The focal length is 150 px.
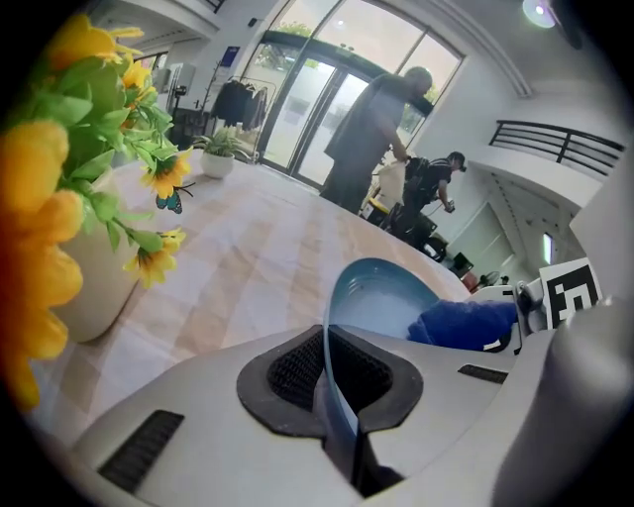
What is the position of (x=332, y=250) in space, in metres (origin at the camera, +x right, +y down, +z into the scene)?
(0.015, -0.004, 0.235)

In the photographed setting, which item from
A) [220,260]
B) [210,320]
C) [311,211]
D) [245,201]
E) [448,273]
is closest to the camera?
[210,320]

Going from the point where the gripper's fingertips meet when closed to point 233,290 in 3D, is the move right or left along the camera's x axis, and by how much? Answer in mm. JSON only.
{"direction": "left", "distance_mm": 84}

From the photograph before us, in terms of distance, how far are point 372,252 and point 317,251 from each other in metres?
0.142

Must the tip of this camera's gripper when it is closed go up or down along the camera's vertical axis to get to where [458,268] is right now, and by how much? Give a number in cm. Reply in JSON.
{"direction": "down", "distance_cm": 38.5}

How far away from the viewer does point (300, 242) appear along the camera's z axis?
211mm

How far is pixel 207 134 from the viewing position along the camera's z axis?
2.080 meters

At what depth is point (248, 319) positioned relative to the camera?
105 mm

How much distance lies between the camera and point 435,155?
85.72 inches

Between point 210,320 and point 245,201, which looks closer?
point 210,320

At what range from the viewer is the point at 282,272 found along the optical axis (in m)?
0.157

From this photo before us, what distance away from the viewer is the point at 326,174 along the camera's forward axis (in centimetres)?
285.1

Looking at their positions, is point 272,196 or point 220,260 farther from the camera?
point 272,196

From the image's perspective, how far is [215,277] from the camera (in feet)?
0.373

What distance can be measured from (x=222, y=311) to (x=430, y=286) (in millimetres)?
417

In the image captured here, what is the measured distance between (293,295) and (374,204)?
2.449 m

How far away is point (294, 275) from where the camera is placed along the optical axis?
162 mm

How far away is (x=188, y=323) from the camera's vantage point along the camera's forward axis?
79mm

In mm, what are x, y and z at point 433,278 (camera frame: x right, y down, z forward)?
(331, 79, 389)

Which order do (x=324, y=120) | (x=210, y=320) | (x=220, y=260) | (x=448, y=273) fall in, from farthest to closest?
(x=324, y=120) > (x=448, y=273) > (x=220, y=260) > (x=210, y=320)

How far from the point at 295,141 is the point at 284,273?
321.5 cm

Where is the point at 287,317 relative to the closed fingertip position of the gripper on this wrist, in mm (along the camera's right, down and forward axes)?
(-38, 2, 11)

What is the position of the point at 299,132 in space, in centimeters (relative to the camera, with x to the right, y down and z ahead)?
(-43.2, -227.0, 238.0)

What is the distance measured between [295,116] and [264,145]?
2.732 ft

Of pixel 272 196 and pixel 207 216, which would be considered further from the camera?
pixel 272 196

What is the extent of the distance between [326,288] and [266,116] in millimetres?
3375

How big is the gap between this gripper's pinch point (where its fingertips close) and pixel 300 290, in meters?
0.053
